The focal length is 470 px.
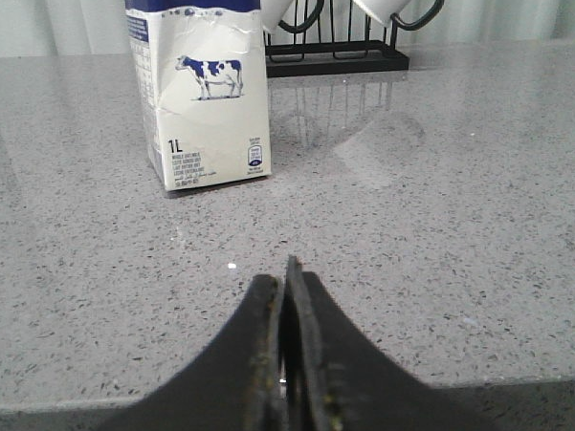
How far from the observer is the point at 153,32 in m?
0.26

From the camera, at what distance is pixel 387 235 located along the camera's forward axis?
0.27 metres

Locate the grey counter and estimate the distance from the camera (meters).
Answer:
[453,227], 0.271 meters

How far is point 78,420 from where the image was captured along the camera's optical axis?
6.94 inches

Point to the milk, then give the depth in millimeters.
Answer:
[199,91], 281 millimeters

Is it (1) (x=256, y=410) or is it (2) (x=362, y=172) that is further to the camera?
(2) (x=362, y=172)

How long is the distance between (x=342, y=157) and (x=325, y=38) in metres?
0.42

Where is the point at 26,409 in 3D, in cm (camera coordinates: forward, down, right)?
(17.4, 7.1, -9.5)

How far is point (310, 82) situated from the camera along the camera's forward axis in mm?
551

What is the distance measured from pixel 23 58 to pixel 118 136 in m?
0.42

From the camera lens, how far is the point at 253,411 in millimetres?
62

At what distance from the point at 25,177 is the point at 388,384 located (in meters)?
0.35

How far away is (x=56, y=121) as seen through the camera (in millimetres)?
450

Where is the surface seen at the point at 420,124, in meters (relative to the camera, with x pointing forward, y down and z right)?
(0.420, -0.082, 0.119)

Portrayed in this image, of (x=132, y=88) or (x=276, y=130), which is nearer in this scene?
(x=276, y=130)

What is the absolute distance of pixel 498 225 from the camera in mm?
272

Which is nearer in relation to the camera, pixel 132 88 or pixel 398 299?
pixel 398 299

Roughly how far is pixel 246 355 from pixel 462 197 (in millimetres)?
256

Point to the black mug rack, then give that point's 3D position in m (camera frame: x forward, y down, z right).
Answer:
[339, 54], at (0.667, -0.230, 0.074)

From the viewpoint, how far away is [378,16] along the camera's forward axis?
0.54 m
